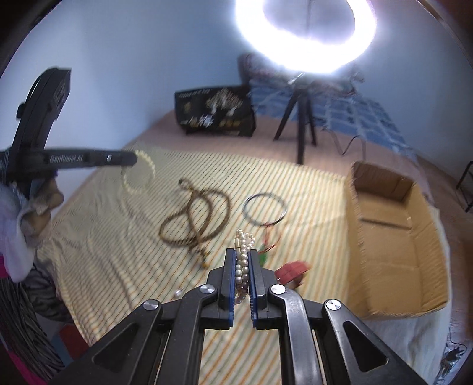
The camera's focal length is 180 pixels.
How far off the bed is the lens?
~23.0 cm
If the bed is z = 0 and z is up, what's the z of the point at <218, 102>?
~9.4 cm
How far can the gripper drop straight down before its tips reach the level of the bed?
~10.9 cm
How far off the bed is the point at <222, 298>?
~15.1 cm
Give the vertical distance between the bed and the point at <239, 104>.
~8.8 cm
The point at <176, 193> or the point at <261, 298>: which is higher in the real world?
the point at <261, 298>
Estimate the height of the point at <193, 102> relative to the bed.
~9.8 cm
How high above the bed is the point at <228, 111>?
~6.9 cm
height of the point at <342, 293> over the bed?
~0.0 cm
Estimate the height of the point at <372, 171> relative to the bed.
~5.3 cm
